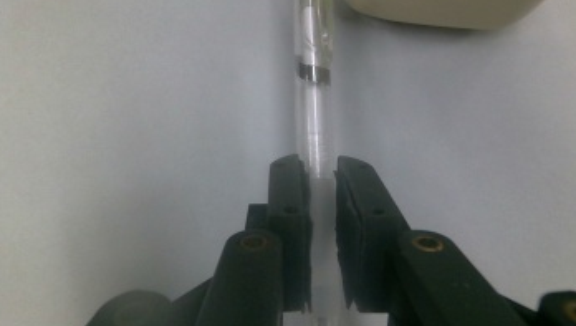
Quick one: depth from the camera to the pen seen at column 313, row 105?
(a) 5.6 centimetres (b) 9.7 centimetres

(b)

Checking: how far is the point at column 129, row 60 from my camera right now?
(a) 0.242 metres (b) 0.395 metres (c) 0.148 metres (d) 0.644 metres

(c)

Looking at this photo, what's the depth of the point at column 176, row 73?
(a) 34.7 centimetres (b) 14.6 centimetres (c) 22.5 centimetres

(b)

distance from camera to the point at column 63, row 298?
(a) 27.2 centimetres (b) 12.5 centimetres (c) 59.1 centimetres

(b)

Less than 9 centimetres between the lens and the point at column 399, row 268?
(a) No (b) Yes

(b)

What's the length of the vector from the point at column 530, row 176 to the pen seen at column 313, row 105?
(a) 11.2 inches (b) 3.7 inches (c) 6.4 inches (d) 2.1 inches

(b)

